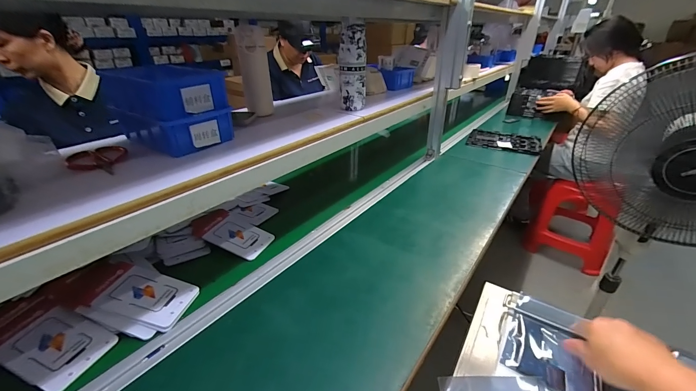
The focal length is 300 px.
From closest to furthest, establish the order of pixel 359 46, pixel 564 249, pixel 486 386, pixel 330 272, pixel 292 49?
pixel 486 386, pixel 330 272, pixel 359 46, pixel 292 49, pixel 564 249

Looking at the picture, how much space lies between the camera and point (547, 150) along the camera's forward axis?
1.566 m

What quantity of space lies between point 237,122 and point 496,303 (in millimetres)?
636

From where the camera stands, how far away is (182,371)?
1.365ft

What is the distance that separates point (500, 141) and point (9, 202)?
52.20 inches

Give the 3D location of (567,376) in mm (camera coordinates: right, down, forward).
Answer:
(301, 249, 415)

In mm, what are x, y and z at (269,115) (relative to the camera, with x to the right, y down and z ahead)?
(-192, -195, 734)

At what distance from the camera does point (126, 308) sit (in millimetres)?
472

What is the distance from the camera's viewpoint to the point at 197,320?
0.484 meters

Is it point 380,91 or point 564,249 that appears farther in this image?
point 564,249

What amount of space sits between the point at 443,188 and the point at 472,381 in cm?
67.3

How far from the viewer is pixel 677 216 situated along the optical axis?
29.38 inches

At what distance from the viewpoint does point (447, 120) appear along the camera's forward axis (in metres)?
2.096

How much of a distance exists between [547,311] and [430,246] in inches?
8.92

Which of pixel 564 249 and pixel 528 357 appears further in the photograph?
pixel 564 249

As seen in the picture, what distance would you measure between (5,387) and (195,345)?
0.220m

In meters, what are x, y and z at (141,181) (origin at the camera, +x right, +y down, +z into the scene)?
(-0.322, -0.022, 0.471)

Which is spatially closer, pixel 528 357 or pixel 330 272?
pixel 528 357

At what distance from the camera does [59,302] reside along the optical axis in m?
0.460

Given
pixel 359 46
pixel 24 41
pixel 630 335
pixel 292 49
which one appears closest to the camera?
pixel 630 335

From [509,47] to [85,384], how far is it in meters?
2.235

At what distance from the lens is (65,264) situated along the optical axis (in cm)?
33.2

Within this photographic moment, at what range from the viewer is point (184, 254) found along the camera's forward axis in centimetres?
61.0
